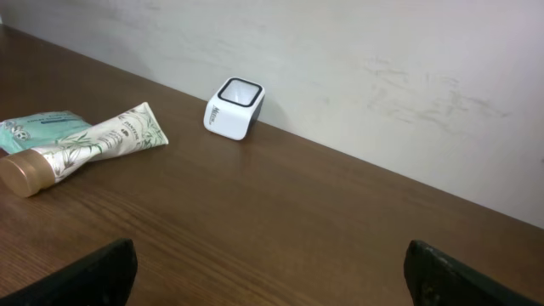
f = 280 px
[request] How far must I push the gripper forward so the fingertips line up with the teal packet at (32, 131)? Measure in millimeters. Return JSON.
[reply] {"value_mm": 255}
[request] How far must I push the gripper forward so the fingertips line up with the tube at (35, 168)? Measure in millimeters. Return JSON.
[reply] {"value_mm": 186}
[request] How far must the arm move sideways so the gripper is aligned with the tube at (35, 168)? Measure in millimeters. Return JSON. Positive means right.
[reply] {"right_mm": -253}
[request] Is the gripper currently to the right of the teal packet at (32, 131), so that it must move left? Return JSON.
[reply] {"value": true}
